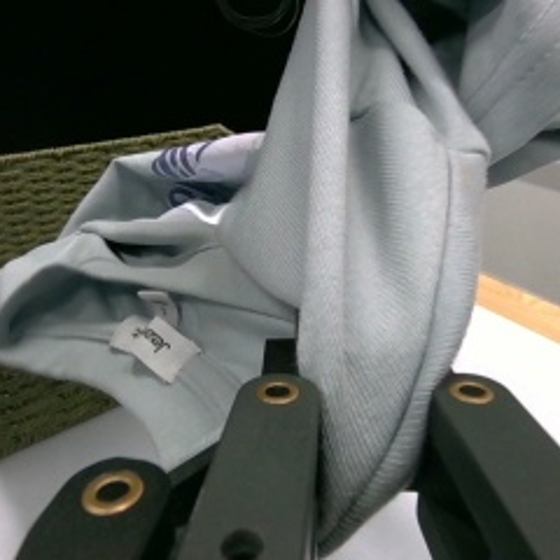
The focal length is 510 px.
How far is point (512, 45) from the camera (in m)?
0.103
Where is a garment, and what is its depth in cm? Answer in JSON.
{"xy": [425, 108], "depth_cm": 10.5}
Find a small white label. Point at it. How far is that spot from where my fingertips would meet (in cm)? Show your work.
Where the fingertips would meet: at (342, 309), depth ≈ 11.2 cm
Small white label: at (152, 344), depth ≈ 16.0 cm
Forward = object depth - fingertip depth = 16.0 - 11.2 = 4.8 cm
Right of the fingertips ≈ -5.6 cm
Down from the fingertips ≈ 1.4 cm
Distance = √(forward² + right² + down²) = √(4.8² + (-5.6)² + 1.4²) = 7.5 cm
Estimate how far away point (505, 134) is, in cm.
11.5
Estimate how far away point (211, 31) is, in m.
1.184
